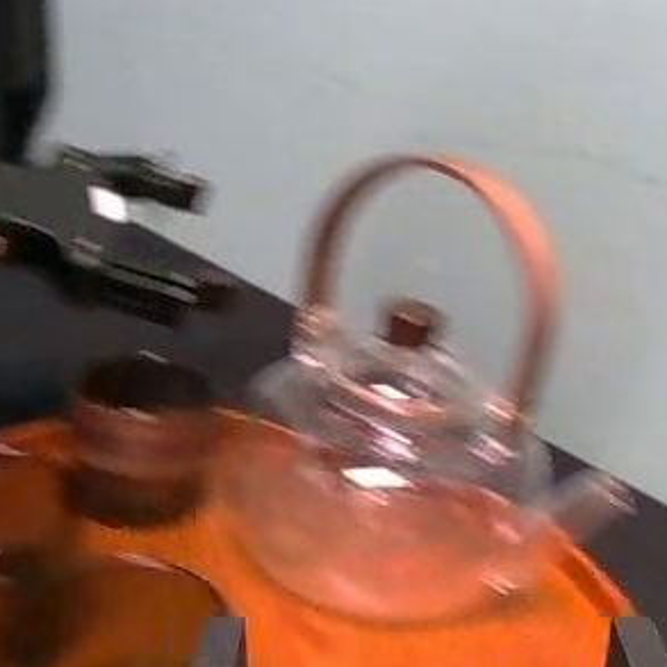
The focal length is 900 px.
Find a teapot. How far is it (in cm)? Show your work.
Pixel: (388, 488)
Edges: (332, 199), (464, 613)
Size in the image = √((464 - 332)² + (613 - 199)²) = 435 px
True size ≈ 19.0 cm
Depth = focal length × true size / size in the image = 900 × 19.0 / 435 = 39.3 cm
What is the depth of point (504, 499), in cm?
37.2
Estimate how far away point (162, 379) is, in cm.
44.5
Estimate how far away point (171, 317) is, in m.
0.401
